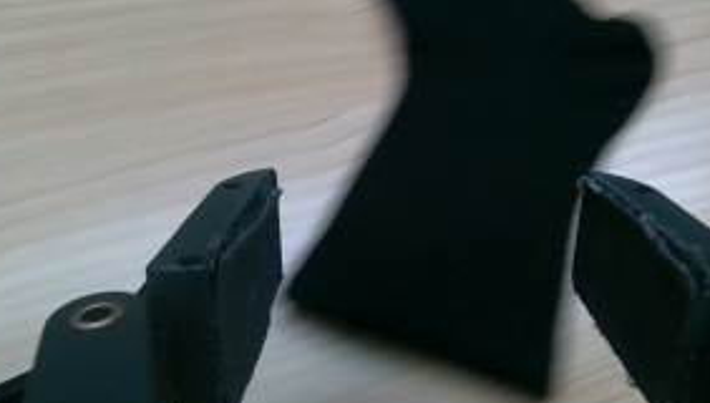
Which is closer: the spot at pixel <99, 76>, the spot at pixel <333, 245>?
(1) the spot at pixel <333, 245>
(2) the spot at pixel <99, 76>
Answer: (1) the spot at pixel <333, 245>
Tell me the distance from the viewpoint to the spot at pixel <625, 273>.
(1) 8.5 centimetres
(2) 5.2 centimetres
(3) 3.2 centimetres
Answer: (1) 8.5 centimetres
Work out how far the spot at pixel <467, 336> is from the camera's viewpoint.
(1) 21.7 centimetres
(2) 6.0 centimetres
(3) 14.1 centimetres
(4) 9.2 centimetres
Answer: (3) 14.1 centimetres
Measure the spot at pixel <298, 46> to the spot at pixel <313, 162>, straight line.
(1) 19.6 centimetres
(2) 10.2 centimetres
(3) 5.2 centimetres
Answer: (3) 5.2 centimetres
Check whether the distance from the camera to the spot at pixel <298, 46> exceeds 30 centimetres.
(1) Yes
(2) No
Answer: (2) No
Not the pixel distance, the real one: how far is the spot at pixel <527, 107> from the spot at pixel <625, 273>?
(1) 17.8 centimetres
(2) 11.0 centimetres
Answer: (2) 11.0 centimetres
